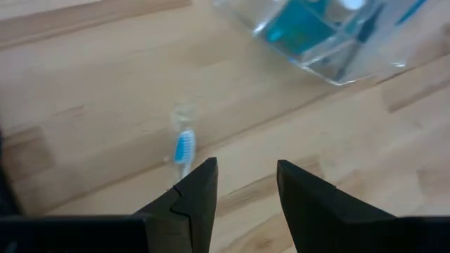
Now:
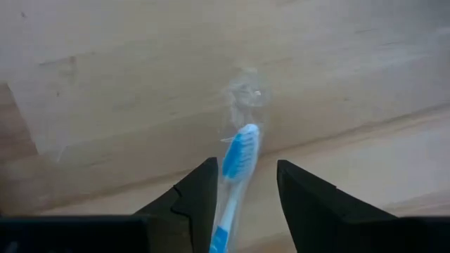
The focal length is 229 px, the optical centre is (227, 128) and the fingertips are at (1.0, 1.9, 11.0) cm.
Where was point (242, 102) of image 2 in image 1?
[181, 119]
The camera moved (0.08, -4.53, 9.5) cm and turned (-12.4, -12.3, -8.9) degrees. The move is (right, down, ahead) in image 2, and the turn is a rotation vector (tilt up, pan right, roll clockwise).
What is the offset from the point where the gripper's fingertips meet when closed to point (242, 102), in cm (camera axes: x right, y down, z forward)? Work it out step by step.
Match in image 1: (181, 119)
Lens distortion: small
Without the rotation = (181, 119) rotated by (12.4, 12.3, 8.9) degrees = (236, 65)
Shift in y = 65 - 102 = -37 px
Pixels from centre = 65 - 128 = -63 px
Depth = (focal length * move down - pixels from centre * move ahead) / shift = (229 * (-4.53) - (-63) * 9.5) / (-37) = (-1037.37 - (-598.5)) / (-37) = -438.87 / (-37) = 11.9 cm
Right of the camera = (x - centre x) * depth / focal length = (242 - 227) * 11.9 / 229 = 0.8 cm
Down from the camera = (y - centre y) * depth / focal length = (102 - 128) * 11.9 / 229 = -1.4 cm
Offset = (right, down, depth) - fingertips = (0.8, -1.4, 11.9) - (1.0, 1.9, 11.0) = (-0.2, -3.3, 0.9) cm
Would closing now pinch that exact spot? no
